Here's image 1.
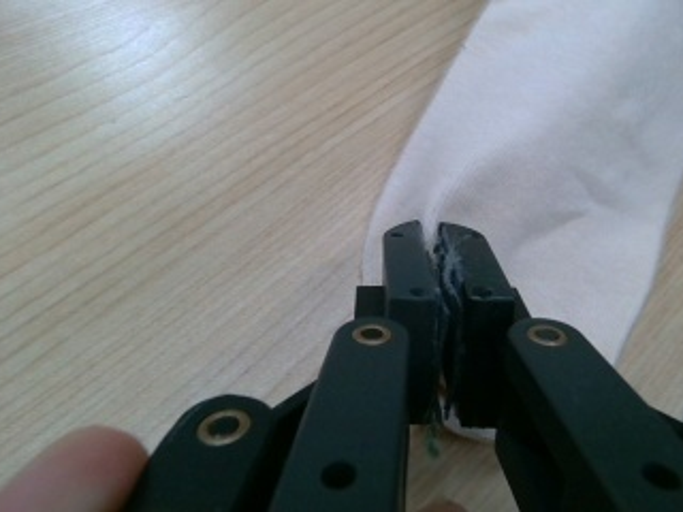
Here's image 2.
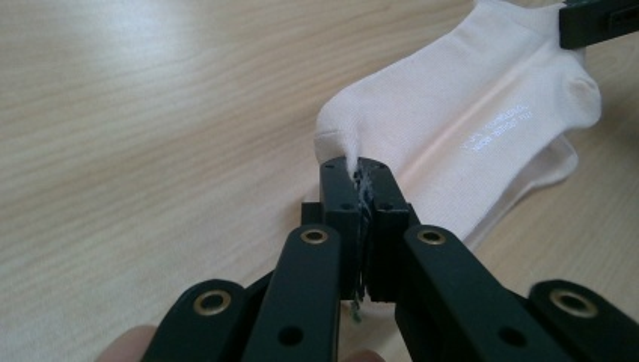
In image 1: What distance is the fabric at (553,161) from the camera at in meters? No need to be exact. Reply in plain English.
0.11 m from the camera.
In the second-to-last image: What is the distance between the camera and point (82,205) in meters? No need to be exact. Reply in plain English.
It's roughly 0.13 m from the lens.
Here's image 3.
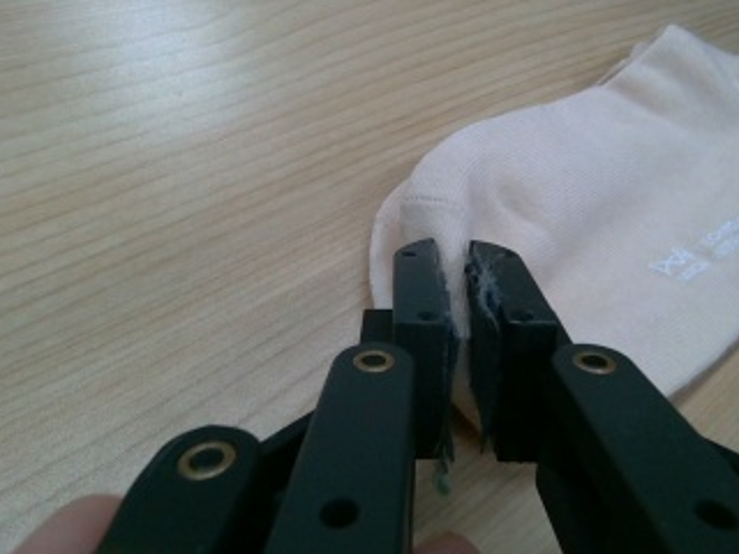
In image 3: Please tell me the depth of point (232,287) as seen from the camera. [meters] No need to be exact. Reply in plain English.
Point (232,287) sits about 0.12 m away.
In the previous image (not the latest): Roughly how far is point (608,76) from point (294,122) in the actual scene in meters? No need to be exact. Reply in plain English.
Around 0.30 m, point to point.
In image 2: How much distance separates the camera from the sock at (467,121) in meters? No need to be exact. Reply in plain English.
Close to 0.14 m.
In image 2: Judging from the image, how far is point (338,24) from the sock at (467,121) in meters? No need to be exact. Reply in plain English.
I'd say 0.14 m.
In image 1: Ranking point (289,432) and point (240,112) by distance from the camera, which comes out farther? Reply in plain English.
Point (240,112) sits farther back.
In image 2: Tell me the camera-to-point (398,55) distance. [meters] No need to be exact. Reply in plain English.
Point (398,55) sits about 0.23 m away.
